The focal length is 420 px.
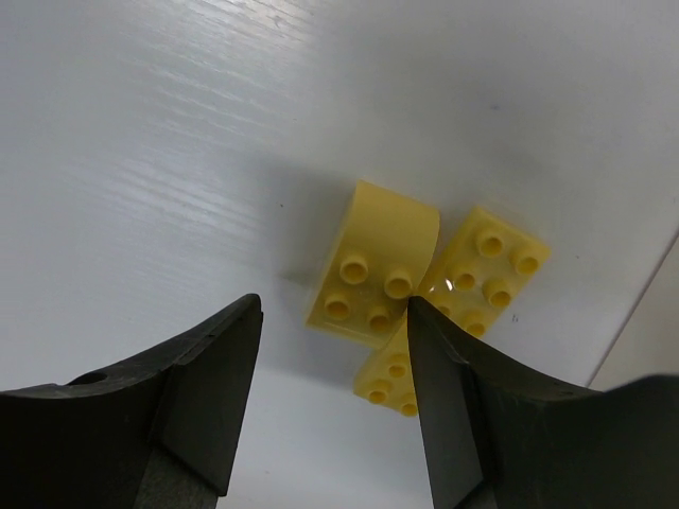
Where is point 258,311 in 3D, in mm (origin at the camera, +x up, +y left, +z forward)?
(-21, 32, 145)

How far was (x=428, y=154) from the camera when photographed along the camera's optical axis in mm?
141

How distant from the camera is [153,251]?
15.9 centimetres

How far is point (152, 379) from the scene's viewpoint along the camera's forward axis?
7.2 centimetres

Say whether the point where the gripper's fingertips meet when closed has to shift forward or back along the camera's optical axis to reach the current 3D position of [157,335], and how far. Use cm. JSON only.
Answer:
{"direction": "forward", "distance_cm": 2.8}

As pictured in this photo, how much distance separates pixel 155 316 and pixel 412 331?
0.355 feet

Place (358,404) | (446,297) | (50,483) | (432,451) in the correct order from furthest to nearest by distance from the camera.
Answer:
(358,404) → (446,297) → (432,451) → (50,483)

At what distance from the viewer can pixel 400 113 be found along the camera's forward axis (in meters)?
0.14

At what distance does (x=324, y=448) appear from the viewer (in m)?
0.21

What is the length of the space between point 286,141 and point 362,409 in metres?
0.13

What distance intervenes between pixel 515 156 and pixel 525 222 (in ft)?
0.08

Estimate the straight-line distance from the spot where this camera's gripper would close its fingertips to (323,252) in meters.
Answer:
0.02

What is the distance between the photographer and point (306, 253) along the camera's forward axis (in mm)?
159

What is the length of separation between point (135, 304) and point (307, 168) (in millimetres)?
93

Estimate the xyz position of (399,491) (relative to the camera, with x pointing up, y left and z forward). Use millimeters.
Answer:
(-130, -27, 224)

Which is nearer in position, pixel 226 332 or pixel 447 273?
pixel 226 332

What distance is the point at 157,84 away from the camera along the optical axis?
0.13 meters

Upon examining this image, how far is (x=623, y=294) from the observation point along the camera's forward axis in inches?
6.50

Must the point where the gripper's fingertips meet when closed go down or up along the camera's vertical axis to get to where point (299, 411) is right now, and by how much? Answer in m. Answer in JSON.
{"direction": "down", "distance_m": 0.057}

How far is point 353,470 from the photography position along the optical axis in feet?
0.71

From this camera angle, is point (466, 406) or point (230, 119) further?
point (230, 119)

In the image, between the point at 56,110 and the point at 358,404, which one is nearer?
the point at 56,110

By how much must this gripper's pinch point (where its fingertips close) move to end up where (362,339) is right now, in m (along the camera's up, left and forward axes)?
(-0.014, -0.011, 0.005)

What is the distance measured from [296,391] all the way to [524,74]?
0.16 meters

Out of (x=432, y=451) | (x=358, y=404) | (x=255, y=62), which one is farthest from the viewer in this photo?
(x=358, y=404)

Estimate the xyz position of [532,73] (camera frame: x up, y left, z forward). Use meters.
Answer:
(0.056, -0.057, 0.129)

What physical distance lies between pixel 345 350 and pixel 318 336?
1.3 cm
